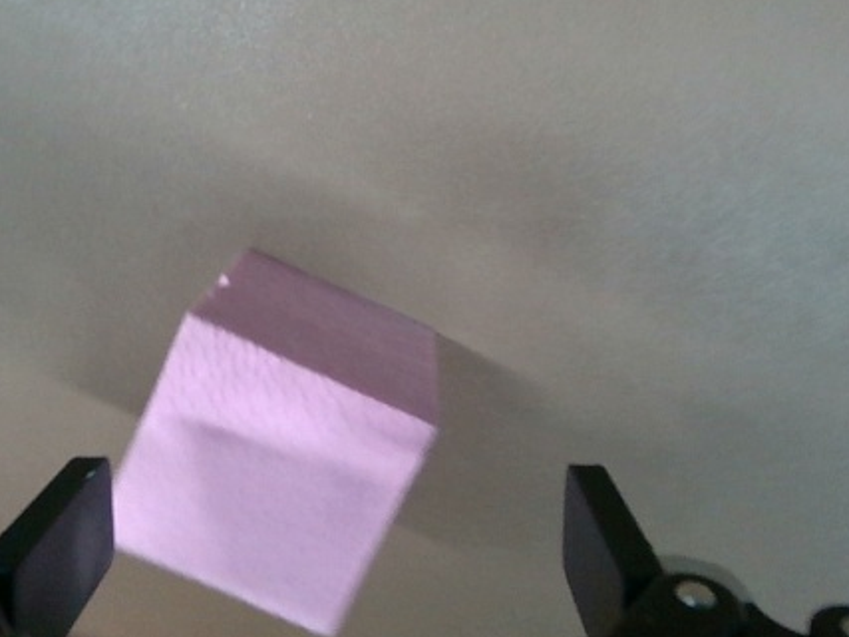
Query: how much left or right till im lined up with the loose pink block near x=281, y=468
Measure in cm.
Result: left: 1.4
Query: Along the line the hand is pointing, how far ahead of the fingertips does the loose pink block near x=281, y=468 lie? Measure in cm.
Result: 0.9
